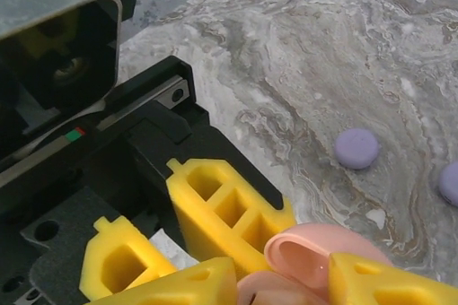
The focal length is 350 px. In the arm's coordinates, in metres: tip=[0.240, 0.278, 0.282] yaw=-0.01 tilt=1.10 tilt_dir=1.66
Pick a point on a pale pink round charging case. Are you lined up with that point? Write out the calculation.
Pale pink round charging case: at (297, 252)
Where the gripper would land, going straight down: (282, 271)
Error right in the picture ≈ 0.005 m
Error up in the picture ≈ 0.004 m
Picture right, in the arm's axes = (cos(yaw), sin(yaw)) = (cos(-0.01), sin(-0.01)) = (1.000, -0.010)
Picture up, in the arm's axes = (-sin(yaw), cos(yaw)) = (0.010, 1.000)
Move = error right * picture right + error up * picture up = 0.005 * (1.000, -0.010) + 0.004 * (0.010, 1.000) = (0.005, 0.004) m
Target = tip + move = (0.240, 0.278) + (0.005, 0.004) = (0.245, 0.282) m
Distance to move = sqrt(0.005^2 + 0.004^2) = 0.006 m
Lined up (within 0.02 m)? 0.006 < 0.02, so yes
